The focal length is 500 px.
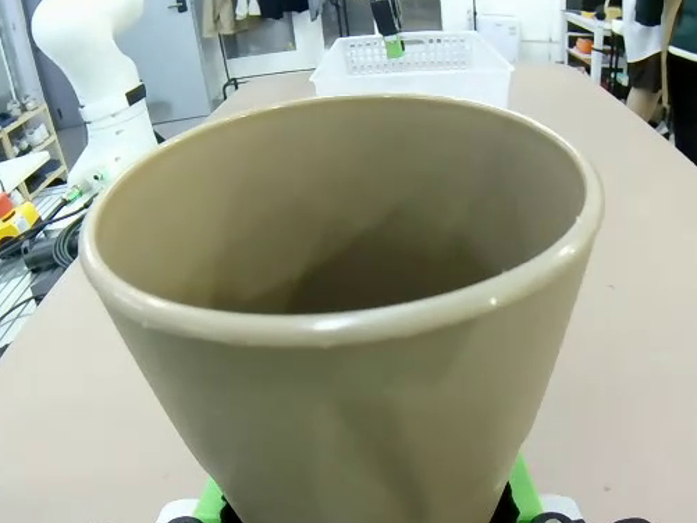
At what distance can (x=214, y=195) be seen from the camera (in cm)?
11.5

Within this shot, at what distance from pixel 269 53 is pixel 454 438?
4254 millimetres

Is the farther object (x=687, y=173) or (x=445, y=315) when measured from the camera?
(x=687, y=173)

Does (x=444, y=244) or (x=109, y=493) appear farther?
(x=109, y=493)

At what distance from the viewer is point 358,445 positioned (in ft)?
0.230

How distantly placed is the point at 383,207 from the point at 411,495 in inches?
2.87

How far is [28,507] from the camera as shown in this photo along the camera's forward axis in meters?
0.198

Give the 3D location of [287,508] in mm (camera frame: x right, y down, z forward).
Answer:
(-11, 45, 84)

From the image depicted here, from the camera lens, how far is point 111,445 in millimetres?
230

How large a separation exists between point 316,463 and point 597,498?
165 millimetres

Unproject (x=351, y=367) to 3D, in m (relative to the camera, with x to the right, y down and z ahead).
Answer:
(0.000, 0.013, 0.062)

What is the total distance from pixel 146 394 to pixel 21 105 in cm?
341.2

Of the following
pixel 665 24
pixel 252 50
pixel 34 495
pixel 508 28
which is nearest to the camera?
pixel 34 495

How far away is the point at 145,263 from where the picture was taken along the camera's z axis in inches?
3.91

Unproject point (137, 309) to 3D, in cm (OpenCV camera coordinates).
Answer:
(-2.9, 0.6, 6.5)

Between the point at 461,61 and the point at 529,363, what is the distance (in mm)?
733

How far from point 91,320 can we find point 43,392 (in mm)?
69

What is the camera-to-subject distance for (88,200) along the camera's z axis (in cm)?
74.5

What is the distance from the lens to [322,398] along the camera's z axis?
64mm

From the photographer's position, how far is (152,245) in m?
0.102

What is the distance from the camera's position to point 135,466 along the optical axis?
0.716 feet

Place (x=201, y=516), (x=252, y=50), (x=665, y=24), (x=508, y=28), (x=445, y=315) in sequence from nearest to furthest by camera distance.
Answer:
(x=445, y=315) → (x=201, y=516) → (x=665, y=24) → (x=508, y=28) → (x=252, y=50)

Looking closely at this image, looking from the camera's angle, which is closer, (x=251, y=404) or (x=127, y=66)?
(x=251, y=404)
